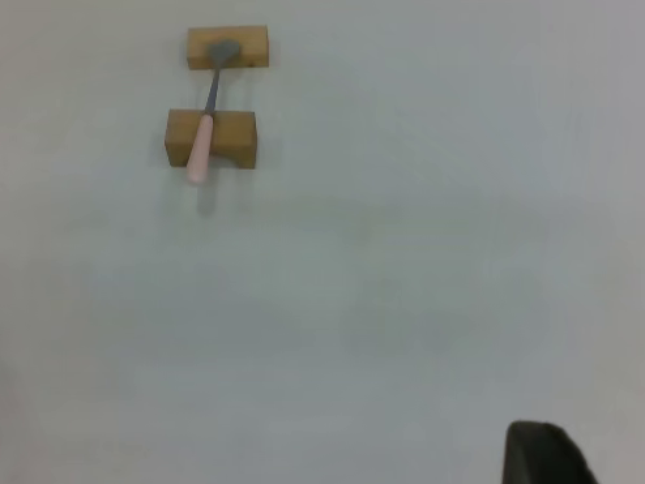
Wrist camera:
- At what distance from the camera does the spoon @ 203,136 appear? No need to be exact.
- about 54 centimeters
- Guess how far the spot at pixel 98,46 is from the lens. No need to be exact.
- about 61 centimeters
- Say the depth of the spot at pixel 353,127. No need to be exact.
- about 59 centimeters
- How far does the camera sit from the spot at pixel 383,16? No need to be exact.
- about 64 centimeters
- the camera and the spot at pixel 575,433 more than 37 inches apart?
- no
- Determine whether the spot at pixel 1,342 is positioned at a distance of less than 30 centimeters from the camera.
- no
